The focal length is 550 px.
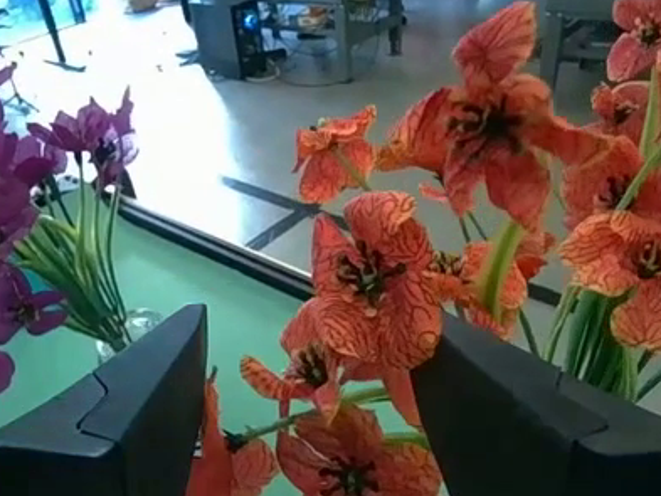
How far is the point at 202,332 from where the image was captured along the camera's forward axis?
0.304 feet

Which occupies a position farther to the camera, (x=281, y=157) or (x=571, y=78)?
(x=571, y=78)

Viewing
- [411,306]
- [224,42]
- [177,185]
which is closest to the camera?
[411,306]

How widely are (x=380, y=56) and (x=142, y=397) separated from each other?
3904 millimetres

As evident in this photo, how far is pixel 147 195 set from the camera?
244.3cm

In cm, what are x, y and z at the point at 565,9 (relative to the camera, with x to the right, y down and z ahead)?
(106.1, -108.9, 259.3)

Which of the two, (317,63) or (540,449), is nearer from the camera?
(540,449)

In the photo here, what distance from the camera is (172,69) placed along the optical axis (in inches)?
152.61

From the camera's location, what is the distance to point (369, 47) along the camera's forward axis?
372.8cm

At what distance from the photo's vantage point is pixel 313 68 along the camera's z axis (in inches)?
138.56

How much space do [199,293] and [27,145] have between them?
0.397m

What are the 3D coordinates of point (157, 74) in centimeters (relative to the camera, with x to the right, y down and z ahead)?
(-126.1, -125.9, 383.6)

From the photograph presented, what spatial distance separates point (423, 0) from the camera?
15.790 ft

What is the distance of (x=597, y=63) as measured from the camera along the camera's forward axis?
3026 millimetres

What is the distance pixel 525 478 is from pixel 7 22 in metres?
4.819

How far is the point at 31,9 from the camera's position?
3923 mm

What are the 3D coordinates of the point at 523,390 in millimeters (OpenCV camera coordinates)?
(25, 18, 74)

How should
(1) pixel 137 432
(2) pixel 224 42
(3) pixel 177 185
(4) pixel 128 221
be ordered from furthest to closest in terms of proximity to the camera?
(2) pixel 224 42, (3) pixel 177 185, (4) pixel 128 221, (1) pixel 137 432

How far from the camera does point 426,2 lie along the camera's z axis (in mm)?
4749

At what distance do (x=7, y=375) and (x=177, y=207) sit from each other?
224.3cm

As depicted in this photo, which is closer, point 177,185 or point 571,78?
point 177,185

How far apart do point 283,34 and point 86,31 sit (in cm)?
183.5

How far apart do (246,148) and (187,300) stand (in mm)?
2291
